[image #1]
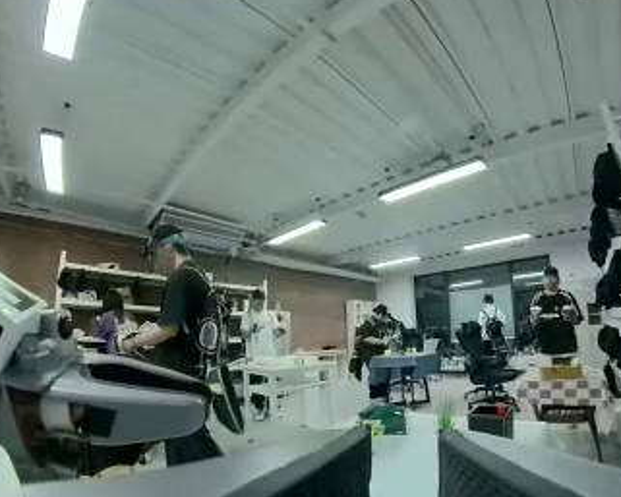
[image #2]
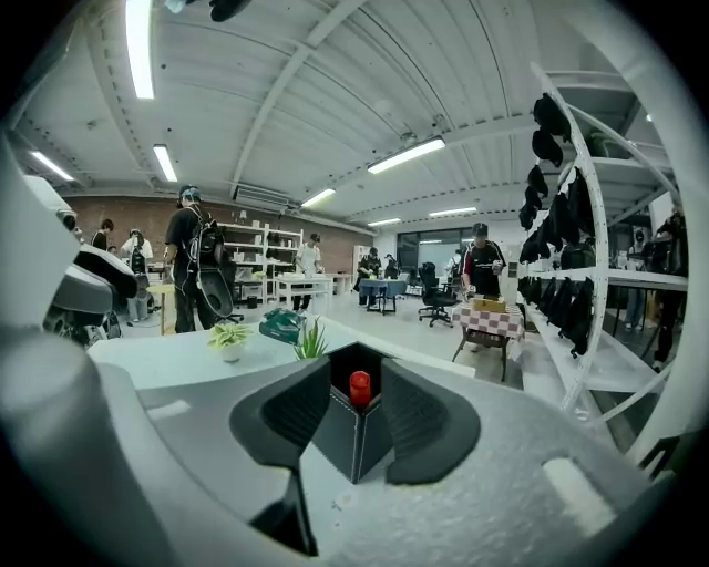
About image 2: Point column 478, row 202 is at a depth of 322 cm.
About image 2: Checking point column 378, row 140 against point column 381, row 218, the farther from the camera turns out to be point column 381, row 218.
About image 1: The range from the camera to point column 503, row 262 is 415 cm.
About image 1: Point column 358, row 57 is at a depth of 189 cm.
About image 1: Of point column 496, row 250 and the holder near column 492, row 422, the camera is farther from point column 496, row 250.
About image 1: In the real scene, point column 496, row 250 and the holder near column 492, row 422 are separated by 468 cm, point to point.
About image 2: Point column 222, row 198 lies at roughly 334 cm from the camera.
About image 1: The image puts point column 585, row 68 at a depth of 139 cm.
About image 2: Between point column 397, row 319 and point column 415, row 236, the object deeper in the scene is point column 415, row 236.
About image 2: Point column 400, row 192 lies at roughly 359 cm from the camera.
